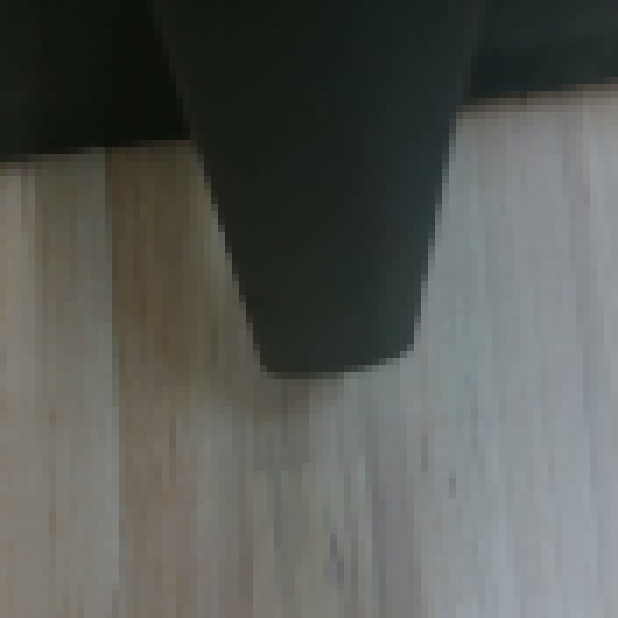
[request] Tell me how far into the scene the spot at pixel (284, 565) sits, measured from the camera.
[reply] 22.3 cm.
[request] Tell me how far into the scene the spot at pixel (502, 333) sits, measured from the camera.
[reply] Roughly 23.1 cm from the viewpoint.
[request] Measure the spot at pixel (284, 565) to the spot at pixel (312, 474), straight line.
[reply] Straight line: 1.9 cm.
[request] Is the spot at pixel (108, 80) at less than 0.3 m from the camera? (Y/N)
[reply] Y
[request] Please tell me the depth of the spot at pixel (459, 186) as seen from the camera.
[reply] Approximately 23.9 cm.
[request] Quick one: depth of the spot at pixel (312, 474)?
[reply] Estimated at 22.6 cm.
